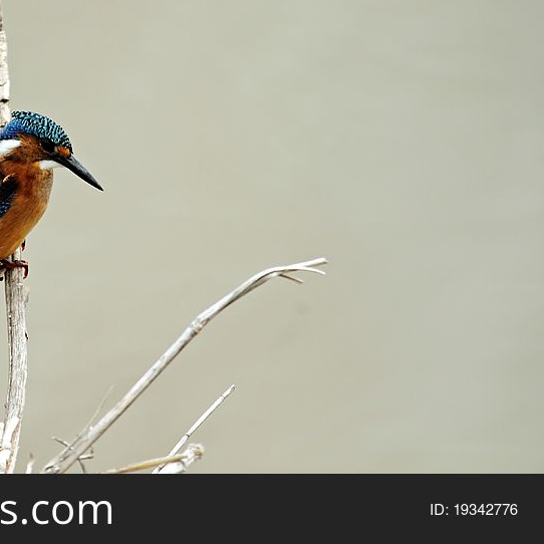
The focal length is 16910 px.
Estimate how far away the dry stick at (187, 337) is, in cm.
773.4
